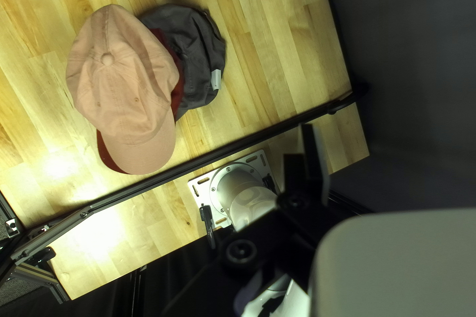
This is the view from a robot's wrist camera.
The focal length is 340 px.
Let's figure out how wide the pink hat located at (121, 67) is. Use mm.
166 mm
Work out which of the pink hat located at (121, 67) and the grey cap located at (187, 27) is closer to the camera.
the pink hat
